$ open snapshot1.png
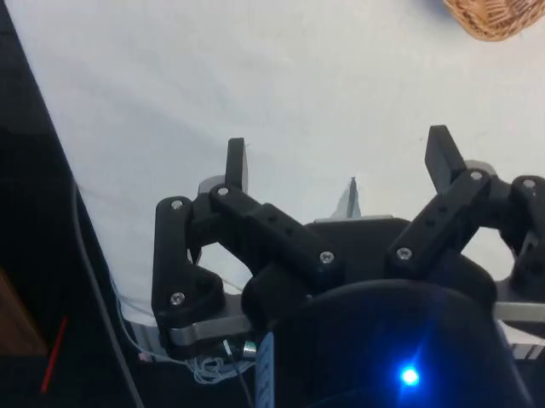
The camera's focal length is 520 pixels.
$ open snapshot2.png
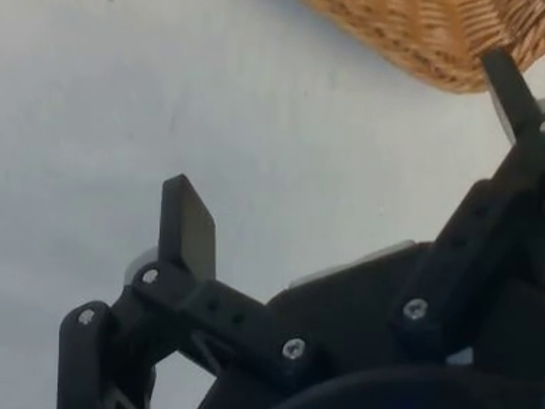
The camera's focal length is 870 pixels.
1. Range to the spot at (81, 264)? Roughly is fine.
Somewhere near 600 mm.
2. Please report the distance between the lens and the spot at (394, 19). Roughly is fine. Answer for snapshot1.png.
Estimated at 545 mm.
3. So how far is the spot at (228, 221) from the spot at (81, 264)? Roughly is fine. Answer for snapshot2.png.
That's roughly 109 mm.
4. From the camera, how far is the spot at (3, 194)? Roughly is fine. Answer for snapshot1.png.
Maybe 1221 mm.
